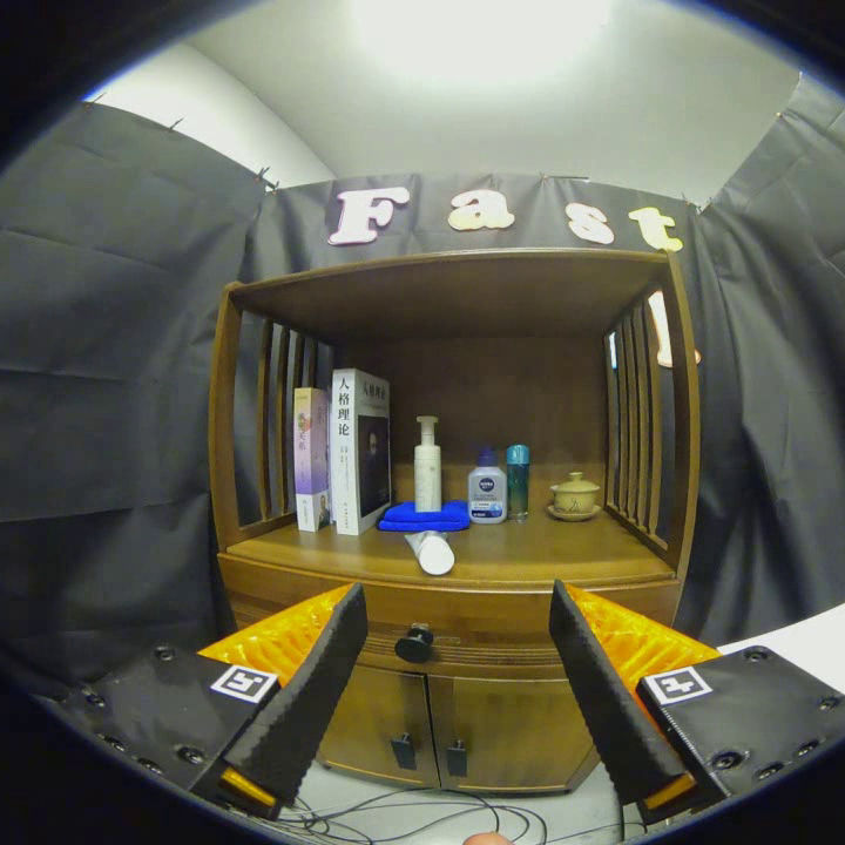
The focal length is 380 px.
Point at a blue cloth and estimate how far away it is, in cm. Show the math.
Position in the image: (405, 520)
Edges: (381, 518), (468, 516)
Span in pixels = √((468 − 381)² + (518 − 516)²) = 87 px
Physical span ≈ 13.0 cm
Depth = focal length × physical span ÷ span in pixels = 380 × 13.0 ÷ 87 = 56.8 cm
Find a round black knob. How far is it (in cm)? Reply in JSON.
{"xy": [416, 647], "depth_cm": 32.3}
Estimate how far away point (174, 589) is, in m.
0.68
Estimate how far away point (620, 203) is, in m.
1.35
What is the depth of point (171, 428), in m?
0.78
